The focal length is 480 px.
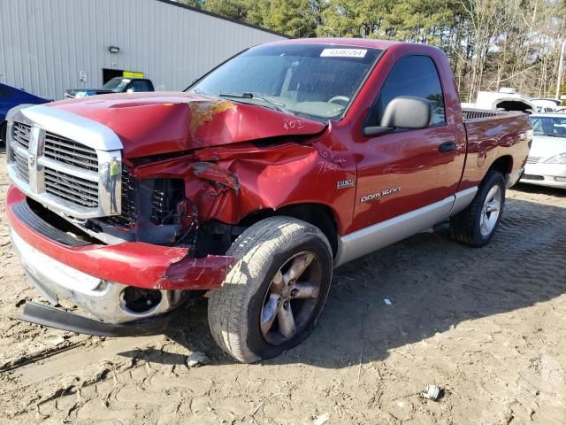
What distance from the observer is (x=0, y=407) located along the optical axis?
2383mm

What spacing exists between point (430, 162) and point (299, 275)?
5.19 ft

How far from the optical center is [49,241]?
2463 mm

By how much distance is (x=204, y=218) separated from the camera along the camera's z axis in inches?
102

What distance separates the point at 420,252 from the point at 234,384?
302 cm

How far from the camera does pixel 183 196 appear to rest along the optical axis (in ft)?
8.41

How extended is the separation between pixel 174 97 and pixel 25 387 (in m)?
1.83

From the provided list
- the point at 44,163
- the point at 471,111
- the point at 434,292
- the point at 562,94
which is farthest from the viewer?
the point at 562,94

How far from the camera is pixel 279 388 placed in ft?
8.76

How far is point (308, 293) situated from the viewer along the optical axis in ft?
9.84

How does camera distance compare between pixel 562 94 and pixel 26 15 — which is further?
pixel 562 94

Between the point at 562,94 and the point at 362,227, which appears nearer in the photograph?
the point at 362,227

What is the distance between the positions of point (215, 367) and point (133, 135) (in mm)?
1409

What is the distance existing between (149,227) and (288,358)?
3.91ft

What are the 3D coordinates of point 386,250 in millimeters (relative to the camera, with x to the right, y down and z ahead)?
(1093, 395, 5023)

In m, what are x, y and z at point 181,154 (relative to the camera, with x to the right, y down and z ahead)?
(-0.53, -0.30, 2.51)

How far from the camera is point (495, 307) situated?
390 centimetres

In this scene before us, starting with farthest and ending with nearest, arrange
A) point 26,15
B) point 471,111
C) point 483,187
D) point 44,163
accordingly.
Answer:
point 26,15 > point 471,111 > point 483,187 > point 44,163

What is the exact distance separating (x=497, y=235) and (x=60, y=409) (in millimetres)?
5174

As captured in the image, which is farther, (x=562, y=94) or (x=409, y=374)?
(x=562, y=94)

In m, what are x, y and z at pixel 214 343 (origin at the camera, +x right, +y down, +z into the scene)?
(-0.44, 0.83, 3.04)

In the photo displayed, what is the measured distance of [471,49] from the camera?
41188 millimetres

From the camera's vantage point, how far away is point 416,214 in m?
3.87
